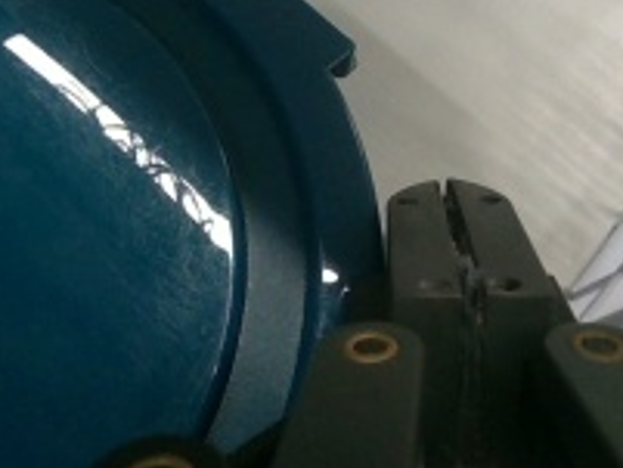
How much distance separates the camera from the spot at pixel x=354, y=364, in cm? 6.7 centimeters
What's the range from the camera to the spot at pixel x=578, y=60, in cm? 17.2 centimeters
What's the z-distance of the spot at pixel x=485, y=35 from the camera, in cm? 17.3 centimeters
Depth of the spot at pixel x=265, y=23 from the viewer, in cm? 10.9 centimeters
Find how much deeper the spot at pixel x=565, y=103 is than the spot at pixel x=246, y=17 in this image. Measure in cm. 5.9 centimeters
